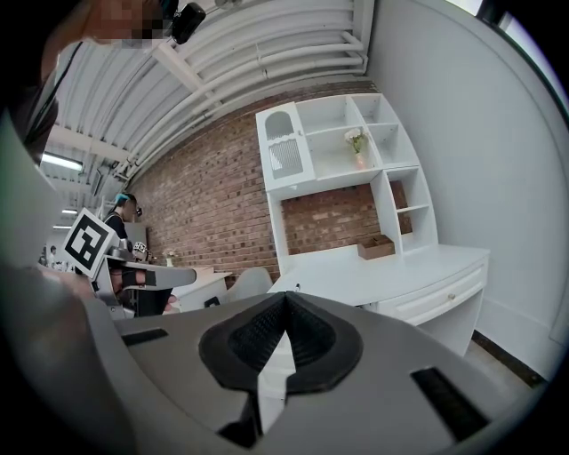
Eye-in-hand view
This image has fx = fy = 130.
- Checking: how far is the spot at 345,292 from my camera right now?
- 418 mm
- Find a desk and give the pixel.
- 391,267
